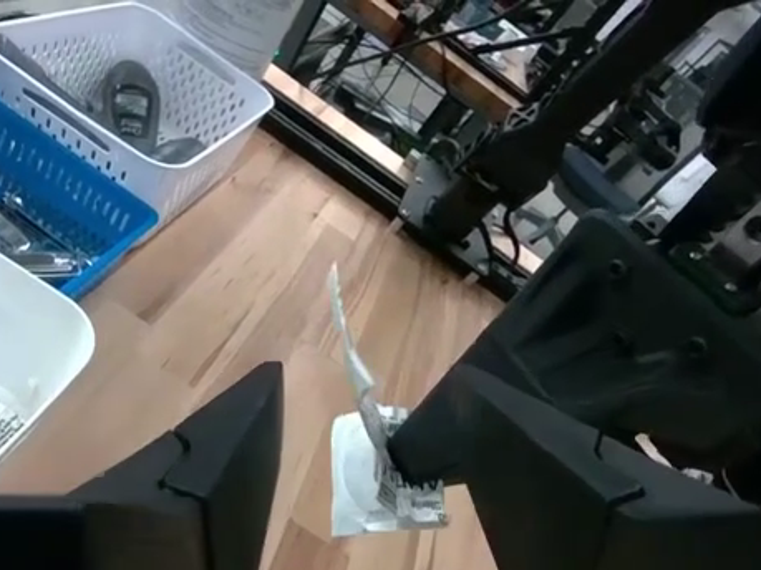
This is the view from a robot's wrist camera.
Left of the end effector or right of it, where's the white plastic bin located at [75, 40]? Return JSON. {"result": "left"}
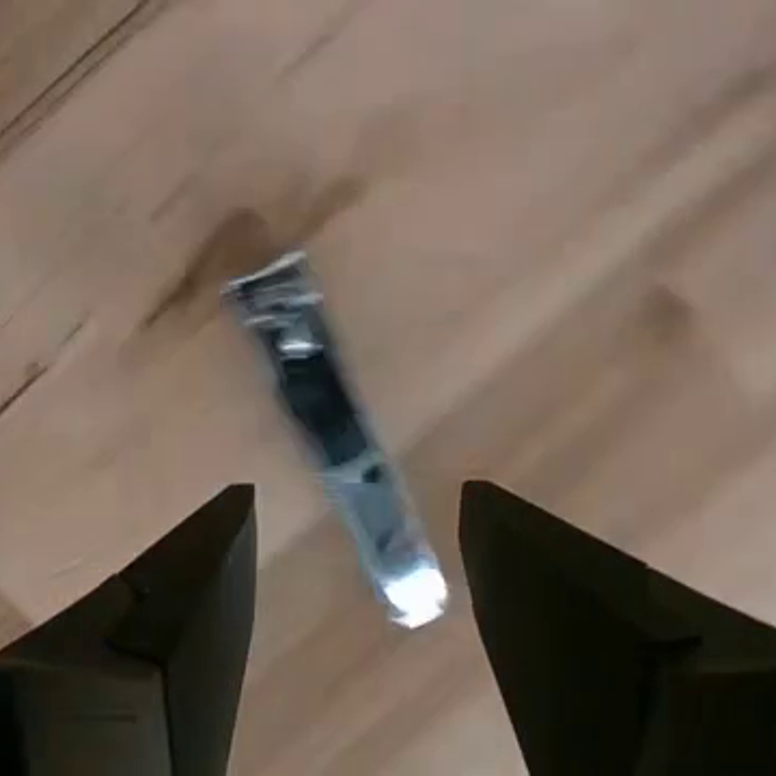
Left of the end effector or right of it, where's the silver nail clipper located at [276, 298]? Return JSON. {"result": "left"}
